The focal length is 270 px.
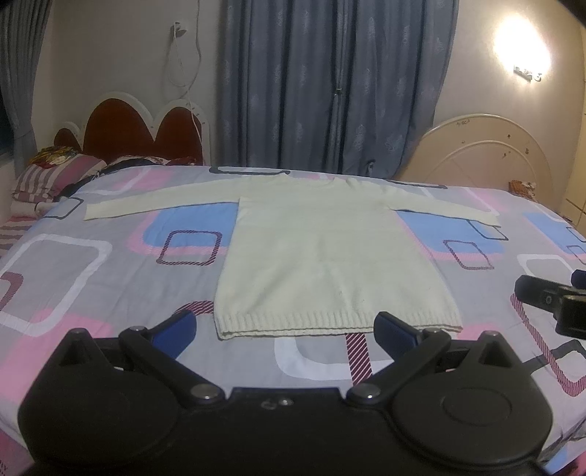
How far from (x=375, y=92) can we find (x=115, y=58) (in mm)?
1718

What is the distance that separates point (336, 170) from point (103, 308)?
1533 mm

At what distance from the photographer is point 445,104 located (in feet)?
4.487

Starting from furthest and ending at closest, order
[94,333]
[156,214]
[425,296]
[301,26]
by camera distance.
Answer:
[301,26] → [156,214] → [425,296] → [94,333]

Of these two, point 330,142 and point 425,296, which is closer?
point 425,296

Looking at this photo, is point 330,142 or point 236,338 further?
point 330,142

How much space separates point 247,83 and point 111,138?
1.005 m

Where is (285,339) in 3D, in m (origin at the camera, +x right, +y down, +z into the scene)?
(0.000, 0.109, 0.323)

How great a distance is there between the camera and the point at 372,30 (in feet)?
3.714

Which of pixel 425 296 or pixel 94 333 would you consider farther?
pixel 425 296

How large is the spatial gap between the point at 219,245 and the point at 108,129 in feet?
5.449

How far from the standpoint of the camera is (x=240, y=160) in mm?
1594

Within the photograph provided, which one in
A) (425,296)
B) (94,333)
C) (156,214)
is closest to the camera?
(94,333)

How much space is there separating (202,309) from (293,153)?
1402 millimetres

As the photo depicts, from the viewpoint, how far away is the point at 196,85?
4.615 ft

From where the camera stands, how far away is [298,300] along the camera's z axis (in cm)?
37.9

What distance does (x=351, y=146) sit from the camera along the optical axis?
59.74 inches

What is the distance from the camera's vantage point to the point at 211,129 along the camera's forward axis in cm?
154.2

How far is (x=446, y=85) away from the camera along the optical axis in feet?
4.247

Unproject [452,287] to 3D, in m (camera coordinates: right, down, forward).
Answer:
(0.290, 0.063, 0.406)

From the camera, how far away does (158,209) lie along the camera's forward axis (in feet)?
1.935

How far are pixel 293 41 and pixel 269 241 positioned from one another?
134.2cm

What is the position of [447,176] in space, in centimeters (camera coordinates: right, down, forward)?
(113.2, -52.3, 161.3)
